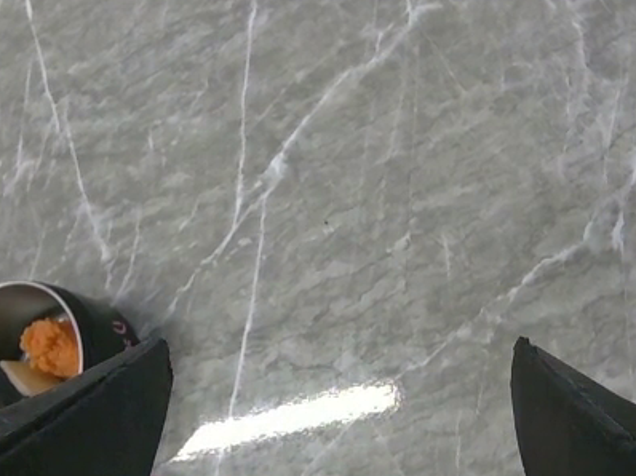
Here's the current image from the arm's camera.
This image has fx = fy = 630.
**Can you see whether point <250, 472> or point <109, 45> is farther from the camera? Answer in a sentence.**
I think point <109, 45>.

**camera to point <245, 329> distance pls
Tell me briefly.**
40.0 cm, roughly.

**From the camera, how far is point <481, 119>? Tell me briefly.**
Approximately 38.4 cm.

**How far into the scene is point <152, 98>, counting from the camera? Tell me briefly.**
About 48.2 cm.

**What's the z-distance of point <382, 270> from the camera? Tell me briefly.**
Maybe 37.8 cm.

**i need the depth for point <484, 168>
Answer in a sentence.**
It's 37.4 cm away.

